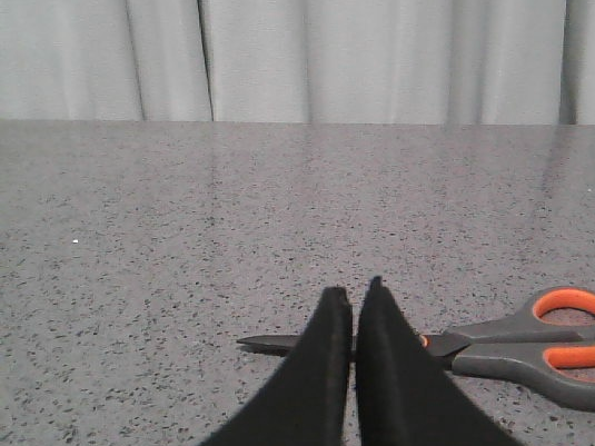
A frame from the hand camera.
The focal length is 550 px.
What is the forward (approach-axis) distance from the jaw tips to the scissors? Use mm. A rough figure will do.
Approximately 105 mm.

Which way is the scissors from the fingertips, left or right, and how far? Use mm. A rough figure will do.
77 mm right, approximately.

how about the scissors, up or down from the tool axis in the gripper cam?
Down, in the camera frame.

